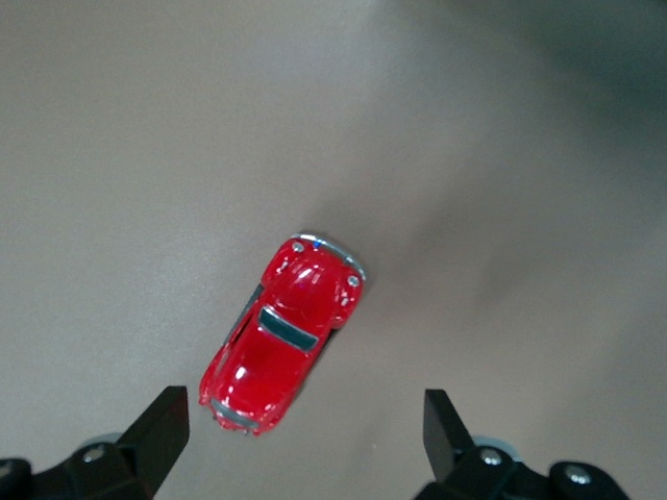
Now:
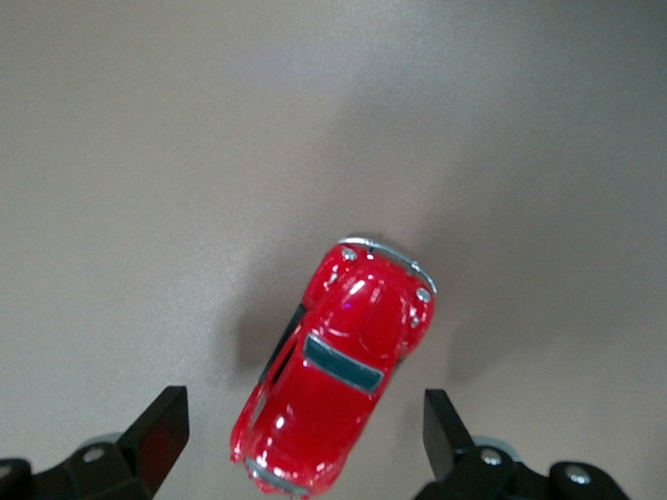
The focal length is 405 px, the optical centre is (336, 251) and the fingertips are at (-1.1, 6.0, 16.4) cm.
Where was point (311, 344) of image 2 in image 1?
[265, 314]
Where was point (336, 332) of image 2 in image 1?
[284, 307]
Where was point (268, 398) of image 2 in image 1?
[229, 355]
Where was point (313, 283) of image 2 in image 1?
[269, 268]
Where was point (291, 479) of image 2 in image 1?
[247, 417]
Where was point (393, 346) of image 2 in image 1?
[327, 318]
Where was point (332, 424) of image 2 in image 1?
[278, 375]
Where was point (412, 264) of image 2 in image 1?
[347, 257]
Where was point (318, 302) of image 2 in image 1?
[272, 283]
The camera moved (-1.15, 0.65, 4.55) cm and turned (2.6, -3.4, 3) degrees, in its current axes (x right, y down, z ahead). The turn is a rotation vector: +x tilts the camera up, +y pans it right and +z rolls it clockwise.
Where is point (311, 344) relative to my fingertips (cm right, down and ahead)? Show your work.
Match in image 1: (265, 314)
Lens distortion: small
With the camera's turn undone = (265, 314) rotated by (-2.6, 3.4, -3) degrees = (293, 335)
Disparity in x = 293 - 311 = -18 px
Pixels from centre = 293 - 336 = -43 px
Depth = (focal length · move right - pixels from centre · move ahead) / disparity = (405 · (-1.15) - (-43) · 4.55) / (-18) = (-465.75 - (-195.65)) / (-18) = -270.1 / (-18) = 15.0 cm
Right of the camera = (x - centre x) · depth / focal length = (311 - 336) · 15.0 / 405 = -0.9 cm
Down from the camera = (y - centre y) · depth / focal length = (344 - 251) · 15.0 / 405 = 3.4 cm
From the fingertips = (right, down, depth) - fingertips = (-0.9, 3.4, 15.0) - (-1.1, 6.0, 16.4) = (0.2, -2.6, -1.4) cm
Between the fingers? no
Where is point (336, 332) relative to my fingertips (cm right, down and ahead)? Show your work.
Match in image 1: (284, 307)
Lens distortion: small
With the camera's turn undone = (284, 307) rotated by (-2.6, 3.4, -3) degrees = (311, 328)
Disparity in x = 311 - 336 = -25 px
Pixels from centre = 311 - 336 = -25 px
Depth = (focal length · move right - pixels from centre · move ahead) / disparity = (405 · (-1.15) - (-25) · 4.55) / (-25) = (-465.75 - (-113.75)) / (-25) = -352 / (-25) = 14.1 cm
Right of the camera = (x - centre x) · depth / focal length = (336 - 336) · 14.1 / 405 = 0.0 cm
Down from the camera = (y - centre y) · depth / focal length = (332 - 251) · 14.1 / 405 = 2.8 cm
From the fingertips = (right, down, depth) - fingertips = (0.0, 2.8, 14.1) - (-1.1, 6.0, 16.4) = (1.1, -3.2, -2.3) cm
Between the fingers? no
